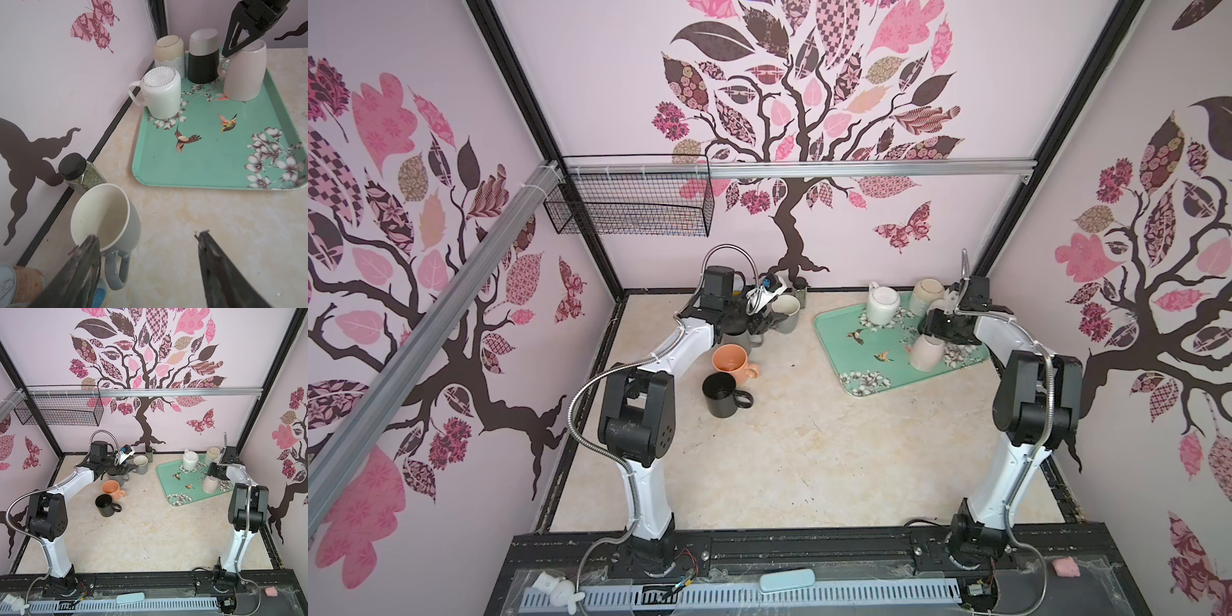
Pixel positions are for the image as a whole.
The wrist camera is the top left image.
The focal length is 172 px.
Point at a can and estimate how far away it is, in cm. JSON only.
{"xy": [3, 285], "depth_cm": 23.8}
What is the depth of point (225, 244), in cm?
25.6
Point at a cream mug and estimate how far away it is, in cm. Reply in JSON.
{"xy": [170, 56], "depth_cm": 45.9}
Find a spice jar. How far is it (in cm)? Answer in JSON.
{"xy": [80, 173], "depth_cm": 27.6}
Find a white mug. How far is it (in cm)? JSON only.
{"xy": [160, 90], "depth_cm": 36.4}
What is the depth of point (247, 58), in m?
0.35
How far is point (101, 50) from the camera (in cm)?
45.8
